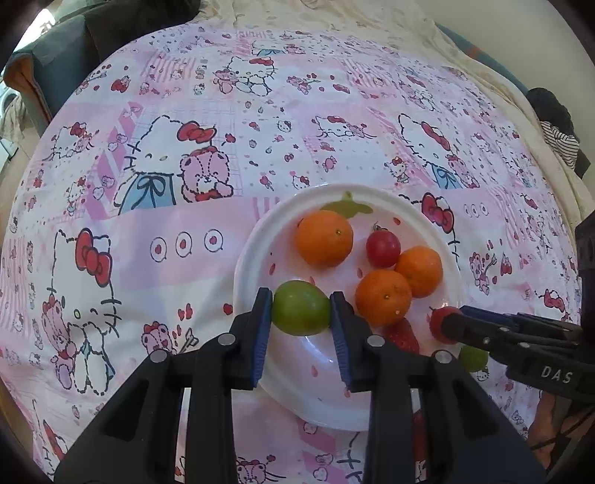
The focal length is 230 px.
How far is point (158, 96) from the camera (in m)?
0.206
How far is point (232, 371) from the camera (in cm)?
6.5
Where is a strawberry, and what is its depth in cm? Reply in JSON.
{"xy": [404, 335], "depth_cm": 14.3}
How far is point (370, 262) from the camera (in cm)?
18.2
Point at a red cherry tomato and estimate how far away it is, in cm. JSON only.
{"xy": [383, 248], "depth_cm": 17.5}
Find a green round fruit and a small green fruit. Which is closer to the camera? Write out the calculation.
Green round fruit: at (300, 313), depth ~ 10.7 cm
Small green fruit: at (473, 357), depth ~ 14.3 cm
Comparison: 10.7 < 14.3
Closer: green round fruit
